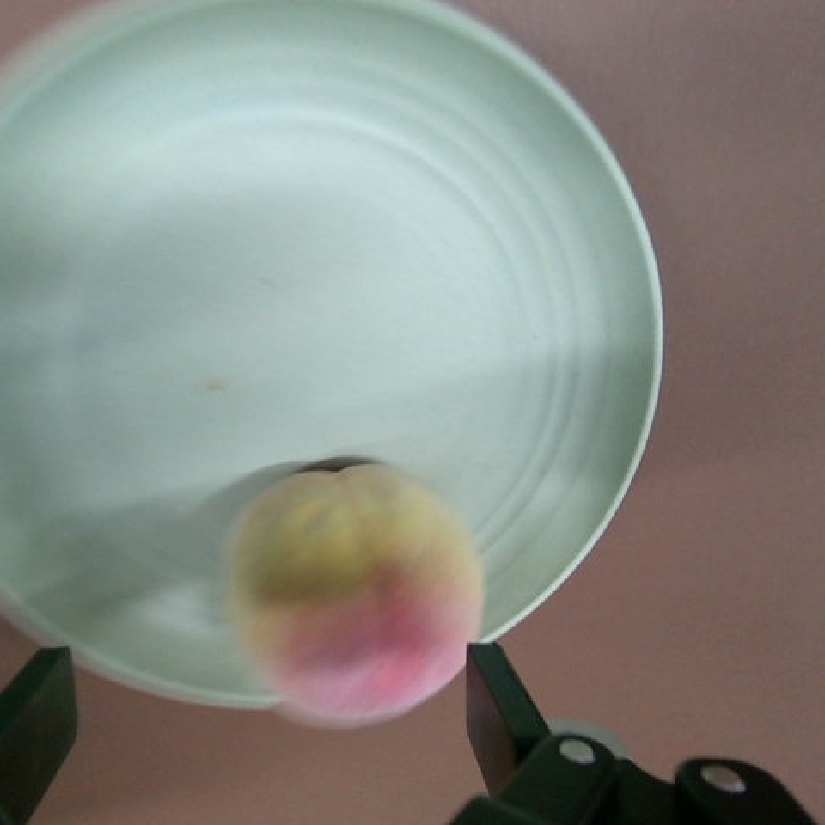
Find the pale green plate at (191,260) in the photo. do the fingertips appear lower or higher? lower
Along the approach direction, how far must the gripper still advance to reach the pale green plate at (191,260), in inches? roughly 1.8 in
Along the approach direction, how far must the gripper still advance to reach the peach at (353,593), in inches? roughly 0.8 in
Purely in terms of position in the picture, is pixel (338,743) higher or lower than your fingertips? lower
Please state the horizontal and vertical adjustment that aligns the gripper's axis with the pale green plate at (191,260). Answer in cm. 2.5 cm to the left and 10.1 cm up
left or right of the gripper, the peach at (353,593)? right
